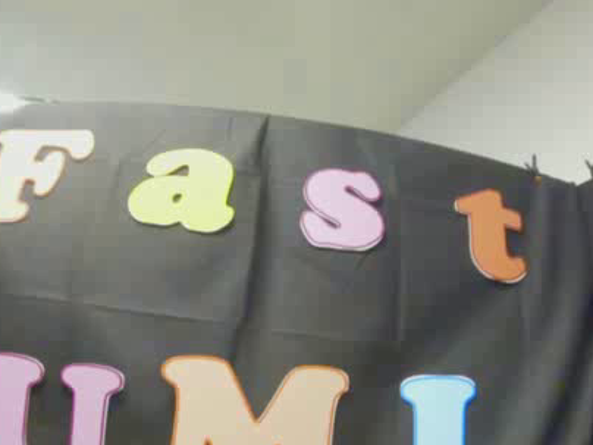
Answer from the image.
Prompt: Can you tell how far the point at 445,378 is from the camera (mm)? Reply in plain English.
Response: The point at 445,378 sits 933 mm from the camera.

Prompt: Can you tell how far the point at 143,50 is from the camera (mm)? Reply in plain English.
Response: The point at 143,50 sits 2374 mm from the camera.

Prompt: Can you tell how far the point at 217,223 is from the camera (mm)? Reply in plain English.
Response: The point at 217,223 sits 1102 mm from the camera.

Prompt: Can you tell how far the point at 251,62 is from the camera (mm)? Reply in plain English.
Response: The point at 251,62 sits 2521 mm from the camera.

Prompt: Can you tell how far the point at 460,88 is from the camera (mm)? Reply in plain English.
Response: The point at 460,88 sits 2554 mm from the camera.

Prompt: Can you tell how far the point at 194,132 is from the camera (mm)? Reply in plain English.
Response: The point at 194,132 sits 1288 mm from the camera.

